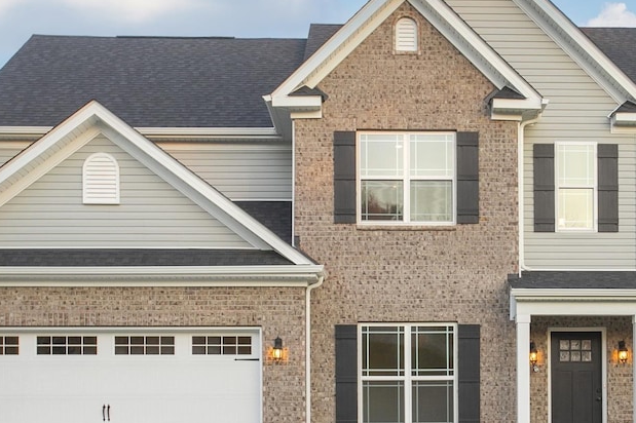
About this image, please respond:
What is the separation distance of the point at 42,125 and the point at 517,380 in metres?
9.82

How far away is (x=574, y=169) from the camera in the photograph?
646 inches

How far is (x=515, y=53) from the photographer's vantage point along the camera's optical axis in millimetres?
16731

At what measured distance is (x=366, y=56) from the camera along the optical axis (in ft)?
52.3

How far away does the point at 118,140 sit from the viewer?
15.6m

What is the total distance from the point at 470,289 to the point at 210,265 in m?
4.36

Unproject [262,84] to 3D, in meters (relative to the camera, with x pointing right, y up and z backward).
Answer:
(-1.12, 2.58, -19.28)

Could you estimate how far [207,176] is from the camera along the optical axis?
1778 cm

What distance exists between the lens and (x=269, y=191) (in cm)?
1764

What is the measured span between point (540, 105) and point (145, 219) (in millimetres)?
6812

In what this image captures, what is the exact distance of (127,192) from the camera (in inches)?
616

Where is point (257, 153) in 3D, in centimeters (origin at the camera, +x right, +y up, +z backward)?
(-113, 109, -1771)

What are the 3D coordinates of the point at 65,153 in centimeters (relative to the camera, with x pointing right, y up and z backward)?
(-413, 94, -1563)

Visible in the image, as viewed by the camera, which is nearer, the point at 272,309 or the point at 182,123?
the point at 272,309

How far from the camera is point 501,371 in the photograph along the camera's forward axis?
50.7 feet

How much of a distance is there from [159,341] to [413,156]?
5.20 metres

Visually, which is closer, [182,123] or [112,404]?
[112,404]

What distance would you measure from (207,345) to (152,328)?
911mm

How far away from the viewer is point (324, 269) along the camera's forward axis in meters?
15.5

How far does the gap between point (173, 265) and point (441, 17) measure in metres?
6.01
